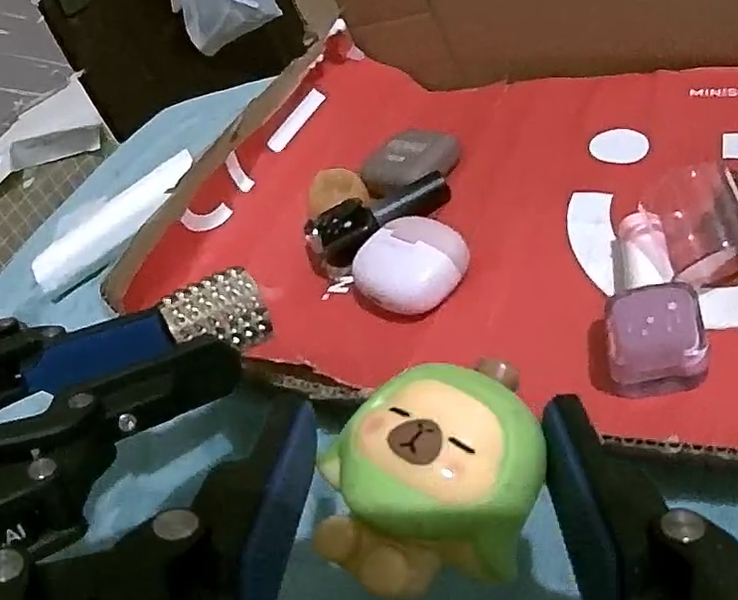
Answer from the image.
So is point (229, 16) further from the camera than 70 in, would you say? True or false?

False

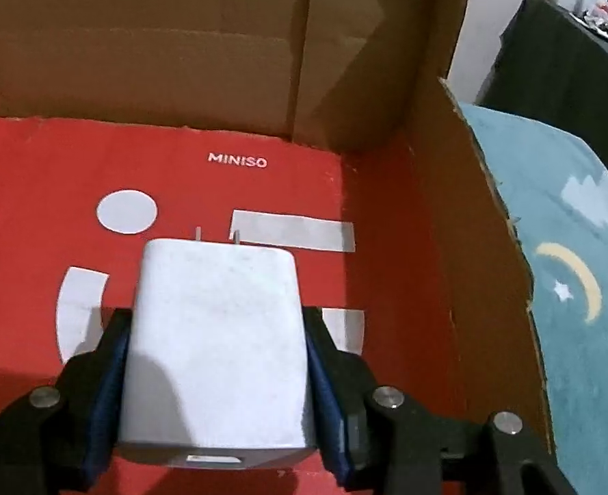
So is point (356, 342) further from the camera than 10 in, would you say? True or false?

False

